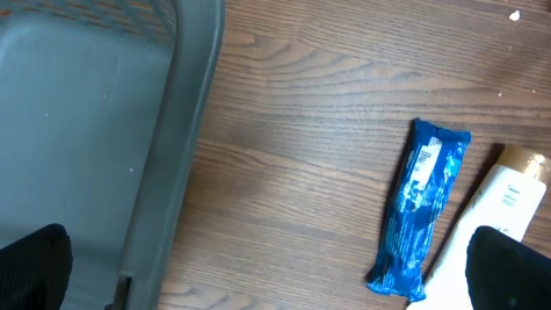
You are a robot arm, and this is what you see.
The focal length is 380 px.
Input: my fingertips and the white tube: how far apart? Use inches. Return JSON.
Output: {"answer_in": 14.7}
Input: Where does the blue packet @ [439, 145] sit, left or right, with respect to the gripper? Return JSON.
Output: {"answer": "right"}
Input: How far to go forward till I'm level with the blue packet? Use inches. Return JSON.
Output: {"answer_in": 10.3}
